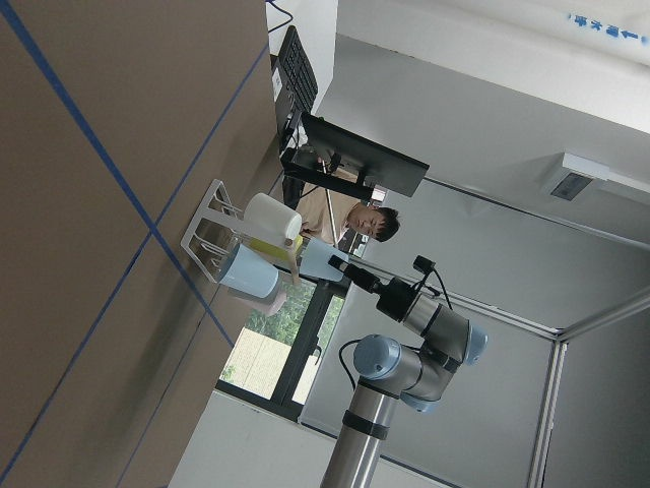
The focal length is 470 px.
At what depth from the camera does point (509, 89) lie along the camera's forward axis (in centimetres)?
226.3

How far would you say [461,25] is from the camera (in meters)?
2.360

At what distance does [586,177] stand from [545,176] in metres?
0.253

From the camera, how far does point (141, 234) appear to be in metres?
0.644

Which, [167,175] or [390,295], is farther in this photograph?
[390,295]

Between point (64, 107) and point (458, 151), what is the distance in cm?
259.8

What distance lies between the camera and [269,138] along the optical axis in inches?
40.60

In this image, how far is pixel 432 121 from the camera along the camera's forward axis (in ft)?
8.640

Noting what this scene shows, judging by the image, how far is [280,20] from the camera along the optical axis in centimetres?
112.2

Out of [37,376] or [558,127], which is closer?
[37,376]

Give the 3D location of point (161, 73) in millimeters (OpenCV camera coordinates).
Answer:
(-192, -203, 555)

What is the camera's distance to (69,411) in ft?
2.045

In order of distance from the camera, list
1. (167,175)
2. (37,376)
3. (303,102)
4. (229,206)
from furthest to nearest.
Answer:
1. (303,102)
2. (229,206)
3. (167,175)
4. (37,376)

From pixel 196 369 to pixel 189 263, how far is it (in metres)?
0.379

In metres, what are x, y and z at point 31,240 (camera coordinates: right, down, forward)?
(-0.279, -0.006, 0.447)

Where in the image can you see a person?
(366, 218)

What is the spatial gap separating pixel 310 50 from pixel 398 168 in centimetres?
53.8

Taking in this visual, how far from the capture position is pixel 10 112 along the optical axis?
0.374 m
